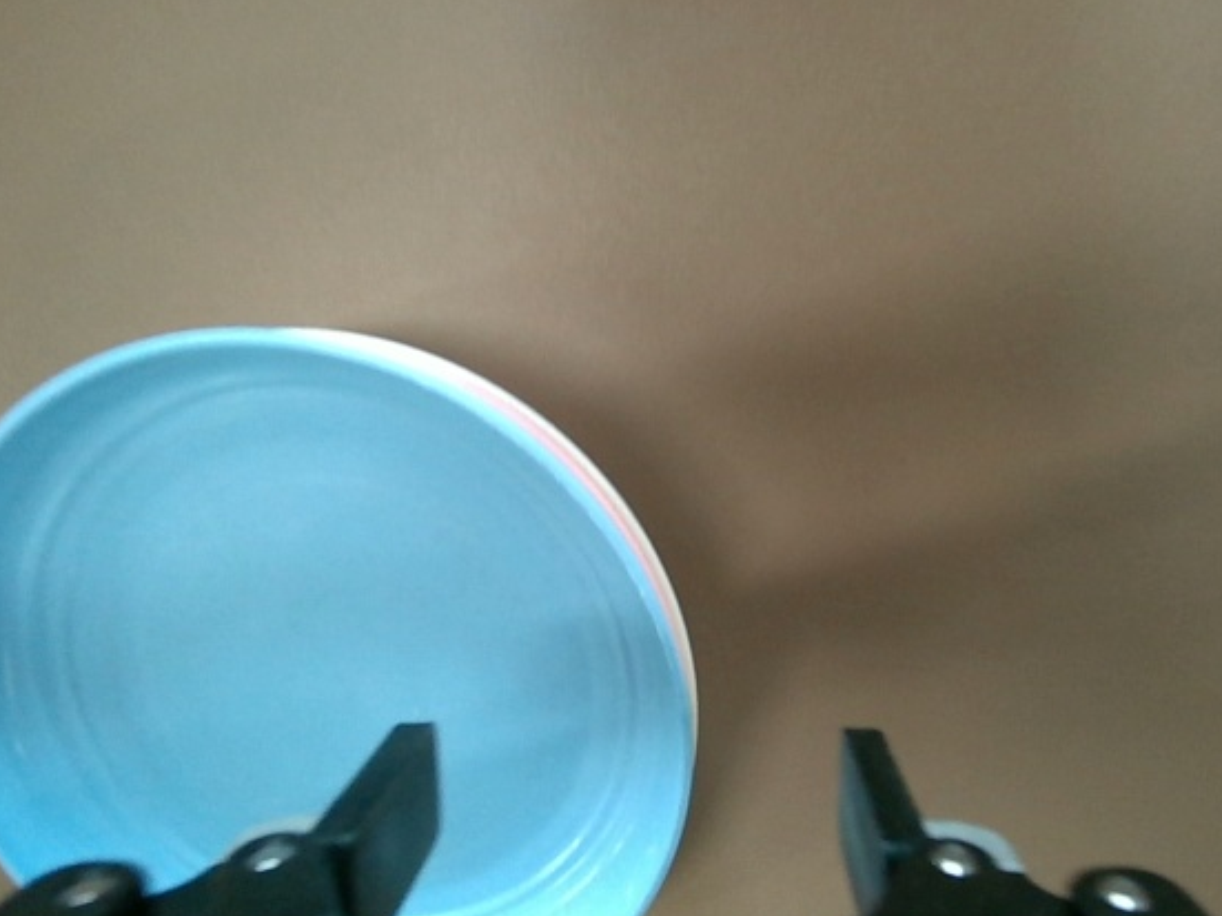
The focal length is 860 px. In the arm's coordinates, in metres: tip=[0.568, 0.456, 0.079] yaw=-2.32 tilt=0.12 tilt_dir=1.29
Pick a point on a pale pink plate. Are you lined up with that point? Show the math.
Pale pink plate: pixel (668, 606)
Where the gripper would land: (679, 652)
Error right in the image ≈ -0.002 m
Error up in the image ≈ 0.011 m
Image right, in the arm's axes = (cos(yaw), sin(yaw)) = (cos(-2.32), sin(-2.32)) = (-0.681, -0.732)
Image up, in the arm's axes = (-sin(yaw), cos(yaw)) = (0.732, -0.681)
Move = error right · image right + error up · image up = -0.002 · (-0.681, -0.732) + 0.011 · (0.732, -0.681) = (0.009, -0.006) m
Target = tip + move = (0.568, 0.456) + (0.009, -0.006) = (0.577, 0.450) m
Distance to move = √(0.009² + (-0.006)²) = 0.011 m
Lined up (within 0.02 m)? 0.011 < 0.02, so yes
